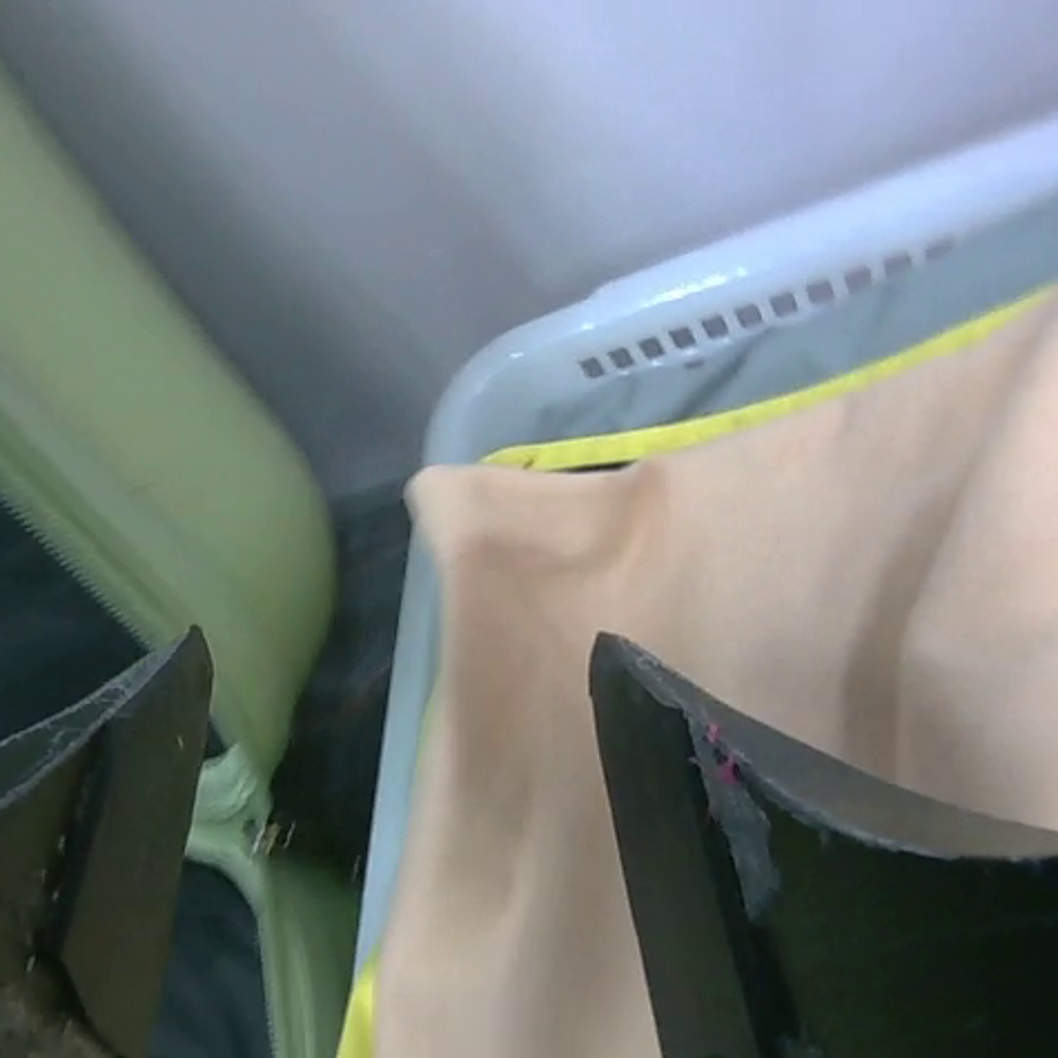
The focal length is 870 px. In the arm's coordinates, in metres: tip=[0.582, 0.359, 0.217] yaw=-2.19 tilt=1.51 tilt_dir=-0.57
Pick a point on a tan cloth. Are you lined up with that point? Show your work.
Tan cloth: pixel (889, 569)
Going straight down, the gripper lands at: (584, 772)
Error right in the image ~ 0.072 m
Error up in the image ~ 0.026 m
Image right, in the arm's axes = (cos(yaw), sin(yaw)) = (cos(-2.19), sin(-2.19)) = (-0.580, -0.814)
Image up, in the arm's axes = (-sin(yaw), cos(yaw)) = (0.814, -0.580)
Move = error right * image right + error up * image up = 0.072 * (-0.580, -0.814) + 0.026 * (0.814, -0.580) = (-0.021, -0.074) m
Goal = tip + move = (0.582, 0.359) + (-0.021, -0.074) = (0.561, 0.285) m
Distance to move = sqrt((-0.021)**2 + (-0.074)**2) = 0.077 m
Lined up (within 0.02 m)? 0.077 >= 0.02, so no
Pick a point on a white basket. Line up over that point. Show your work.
White basket: pixel (785, 268)
Going straight down, the gripper lands at: (584, 772)
Error right in the image ~ 0.076 m
Error up in the image ~ 0.144 m
Image right, in the arm's axes = (cos(yaw), sin(yaw)) = (cos(-2.19), sin(-2.19)) = (-0.580, -0.814)
Image up, in the arm's axes = (-sin(yaw), cos(yaw)) = (0.814, -0.580)
Move = error right * image right + error up * image up = 0.076 * (-0.580, -0.814) + 0.144 * (0.814, -0.580) = (0.073, -0.145) m
Goal = tip + move = (0.582, 0.359) + (0.073, -0.145) = (0.655, 0.214) m
Distance to move = sqrt(0.073**2 + (-0.145)**2) = 0.162 m
Lined up before the move (within 0.02 m)? 0.162 >= 0.02, so no
